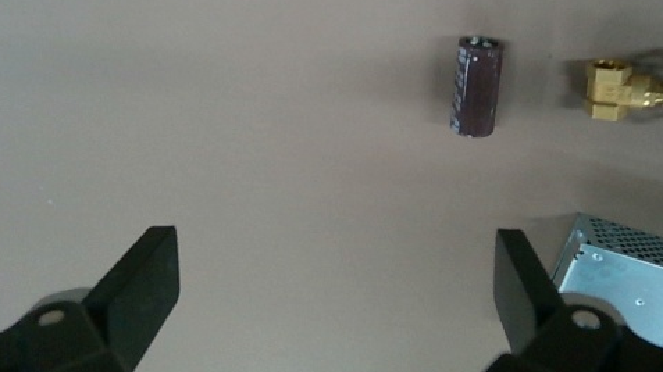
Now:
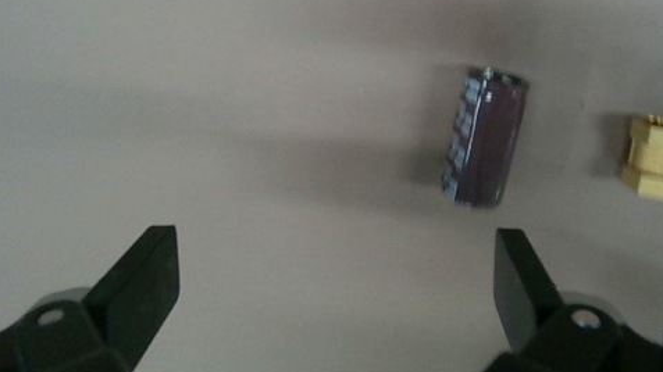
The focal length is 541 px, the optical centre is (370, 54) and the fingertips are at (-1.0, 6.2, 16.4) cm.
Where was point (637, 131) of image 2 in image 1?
[589, 72]
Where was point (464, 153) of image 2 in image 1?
[461, 99]
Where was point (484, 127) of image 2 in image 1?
[473, 80]
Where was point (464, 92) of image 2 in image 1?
[458, 55]
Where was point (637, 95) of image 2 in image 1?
[592, 45]
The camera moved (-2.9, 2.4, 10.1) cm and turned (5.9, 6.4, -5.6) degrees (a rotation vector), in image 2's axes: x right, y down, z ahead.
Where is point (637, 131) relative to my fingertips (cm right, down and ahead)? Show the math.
In image 1: (589, 72)
Lens distortion: small
Without the rotation = (589, 72) rotated by (-5.9, -6.4, 5.6) degrees = (518, 144)
Disparity in x = 518 - 637 = -119 px
Pixels from centre = 518 - 370 = 148 px
Depth = (focal length * move right - pixels from centre * move ahead) / disparity = (541 * (-2.9) - 148 * 10.1) / (-119) = (-1568.9 - 1494.8) / (-119) = -3063.7 / (-119) = 25.7 cm
Right of the camera = (x - centre x) * depth / focal length = (637 - 370) * 25.7 / 541 = 12.7 cm
Down from the camera = (y - centre y) * depth / focal length = (131 - 54) * 25.7 / 541 = 3.7 cm
From the fingertips = (right, down, depth) - fingertips = (12.7, 3.7, 25.7) - (-1.0, 6.2, 16.4) = (13.7, -2.5, 9.3) cm
Would closing now pinch that exact spot? no
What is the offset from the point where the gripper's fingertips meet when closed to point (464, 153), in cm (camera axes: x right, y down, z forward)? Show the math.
In image 1: (461, 99)
Lens distortion: small
Without the rotation = (461, 99) rotated by (-5.9, -6.4, 5.6) degrees = (393, 161)
Disparity in x = 393 - 464 = -71 px
Pixels from centre = 393 - 370 = 23 px
Depth = (focal length * move right - pixels from centre * move ahead) / disparity = (541 * (-2.9) - 23 * 10.1) / (-71) = (-1568.9 - 232.3) / (-71) = -1801.2 / (-71) = 25.4 cm
Right of the camera = (x - centre x) * depth / focal length = (464 - 370) * 25.4 / 541 = 4.4 cm
Down from the camera = (y - centre y) * depth / focal length = (153 - 54) * 25.4 / 541 = 4.6 cm
From the fingertips = (right, down, depth) - fingertips = (4.4, 4.6, 25.4) - (-1.0, 6.2, 16.4) = (5.4, -1.6, 9.0) cm
Would closing now pinch that exact spot? no
